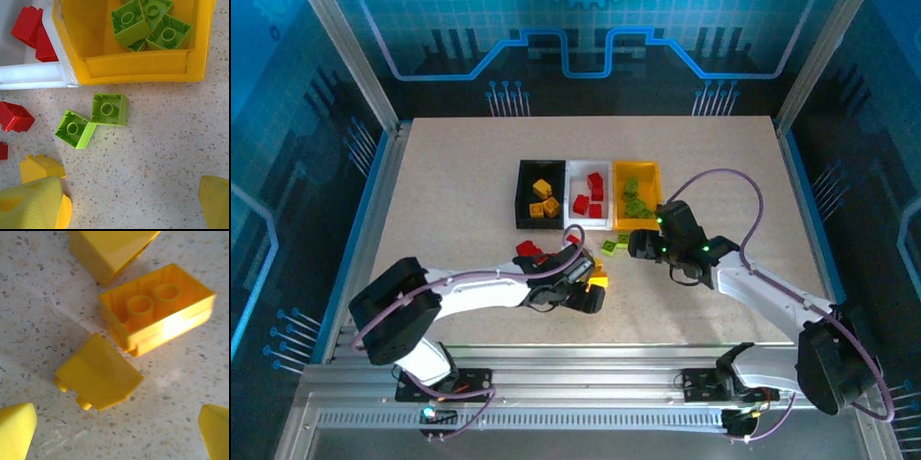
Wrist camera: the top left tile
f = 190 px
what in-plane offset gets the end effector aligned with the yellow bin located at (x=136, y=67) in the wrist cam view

right 6 mm, up 38 mm

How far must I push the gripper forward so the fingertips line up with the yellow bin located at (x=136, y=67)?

around 99 mm

